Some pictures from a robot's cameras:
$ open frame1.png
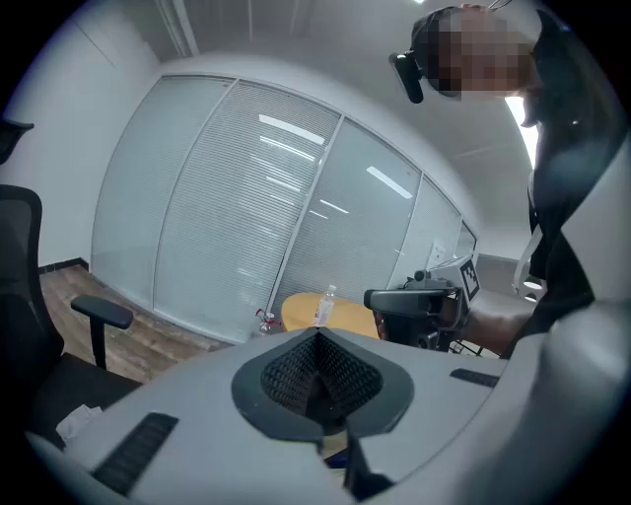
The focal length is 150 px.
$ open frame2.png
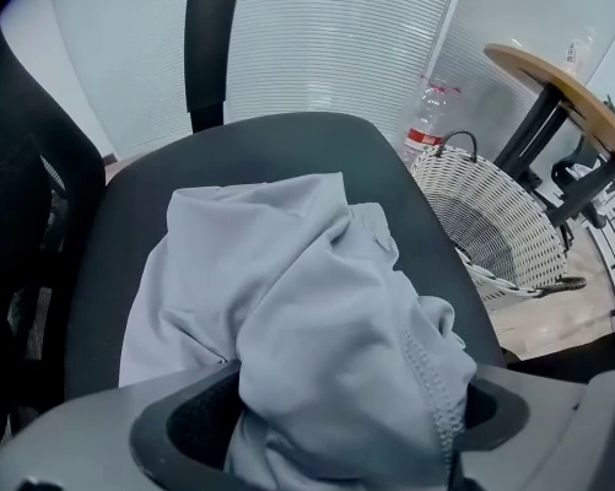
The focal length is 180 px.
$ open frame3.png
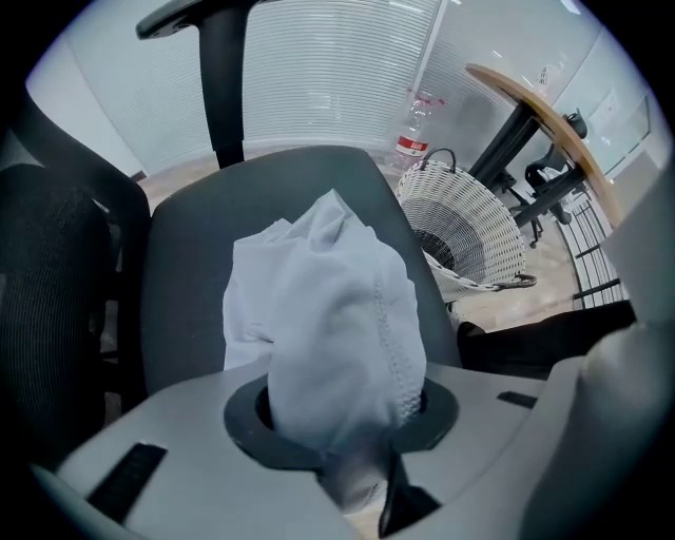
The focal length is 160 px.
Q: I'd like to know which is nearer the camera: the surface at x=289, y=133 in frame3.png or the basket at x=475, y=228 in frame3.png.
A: The basket at x=475, y=228 in frame3.png.
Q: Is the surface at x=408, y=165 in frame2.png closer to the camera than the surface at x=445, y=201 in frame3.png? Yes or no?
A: No.
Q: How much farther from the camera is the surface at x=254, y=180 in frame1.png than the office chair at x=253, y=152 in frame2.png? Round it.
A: 87 centimetres.
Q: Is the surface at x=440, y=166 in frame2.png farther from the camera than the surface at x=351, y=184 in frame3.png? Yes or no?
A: Yes.
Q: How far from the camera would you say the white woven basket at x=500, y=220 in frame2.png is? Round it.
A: 38 centimetres.
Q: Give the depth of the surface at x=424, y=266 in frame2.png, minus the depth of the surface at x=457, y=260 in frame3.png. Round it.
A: -44 centimetres.
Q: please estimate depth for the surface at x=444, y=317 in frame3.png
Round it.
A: 18 centimetres.
